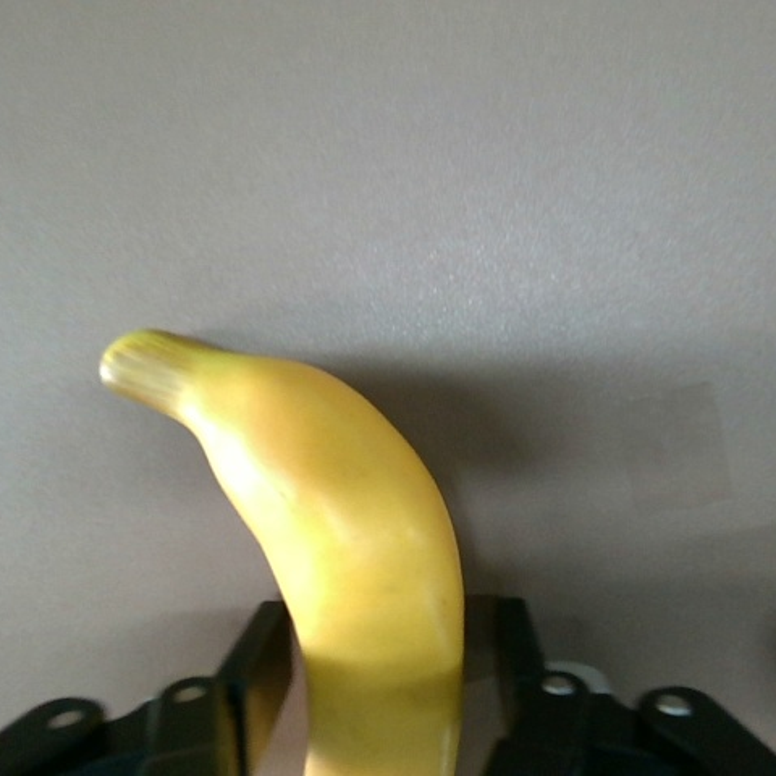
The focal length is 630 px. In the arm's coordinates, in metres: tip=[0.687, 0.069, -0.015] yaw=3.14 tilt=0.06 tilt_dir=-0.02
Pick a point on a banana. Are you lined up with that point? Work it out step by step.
Banana: at (340, 518)
Going straight down, the gripper lands at: (394, 631)
Error right in the picture ≈ -0.005 m
Error up in the picture ≈ 0.041 m
Picture right, in the arm's axes = (cos(yaw), sin(yaw)) = (cos(3.14), sin(3.14)) = (-1.000, 0.002)
Picture up, in the arm's axes = (-sin(yaw), cos(yaw)) = (-0.002, -1.000)
Move = error right · picture right + error up · picture up = -0.005 · (-1.000, 0.002) + 0.041 · (-0.002, -1.000) = (0.005, -0.041) m
Goal = tip + move = (0.687, 0.069) + (0.005, -0.041) = (0.692, 0.028) m
Length of the move = √(0.005² + (-0.041)²) = 0.041 m
Lined up (within 0.02 m)? 0.041 ≥ 0.02, so no
